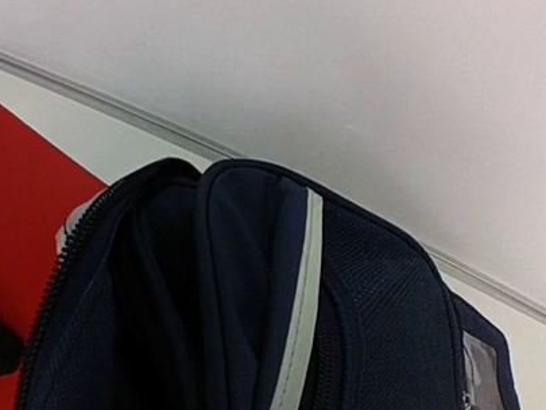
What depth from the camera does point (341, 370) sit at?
133mm

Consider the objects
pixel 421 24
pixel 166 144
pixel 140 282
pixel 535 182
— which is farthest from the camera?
pixel 166 144

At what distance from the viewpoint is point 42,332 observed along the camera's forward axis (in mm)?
89

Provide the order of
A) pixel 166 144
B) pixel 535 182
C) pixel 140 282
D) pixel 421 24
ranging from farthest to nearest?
pixel 166 144 → pixel 535 182 → pixel 421 24 → pixel 140 282

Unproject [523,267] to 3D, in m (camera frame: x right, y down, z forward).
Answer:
(0.325, 0.076, 0.539)

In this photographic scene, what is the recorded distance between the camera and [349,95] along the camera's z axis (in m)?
0.47

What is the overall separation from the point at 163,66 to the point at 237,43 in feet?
0.33

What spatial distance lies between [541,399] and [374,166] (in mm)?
342

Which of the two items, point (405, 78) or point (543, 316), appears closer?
point (405, 78)

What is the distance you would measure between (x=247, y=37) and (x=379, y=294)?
37.5 centimetres

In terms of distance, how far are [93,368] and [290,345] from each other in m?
0.05

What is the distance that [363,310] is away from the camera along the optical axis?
150mm

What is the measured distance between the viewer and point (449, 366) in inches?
5.89

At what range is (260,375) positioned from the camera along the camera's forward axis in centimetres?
10.1

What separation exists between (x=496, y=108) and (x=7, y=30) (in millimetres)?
619

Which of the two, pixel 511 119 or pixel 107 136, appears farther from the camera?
pixel 107 136

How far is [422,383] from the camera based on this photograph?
0.14m

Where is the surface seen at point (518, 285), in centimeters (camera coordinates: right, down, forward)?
(33.0, 10.2, 55.9)

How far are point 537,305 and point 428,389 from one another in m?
0.53

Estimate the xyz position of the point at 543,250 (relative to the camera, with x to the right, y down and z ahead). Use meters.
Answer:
(0.338, 0.051, 0.511)

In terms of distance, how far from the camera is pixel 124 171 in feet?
1.62

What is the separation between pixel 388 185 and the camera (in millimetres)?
531

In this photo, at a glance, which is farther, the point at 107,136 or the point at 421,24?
the point at 107,136
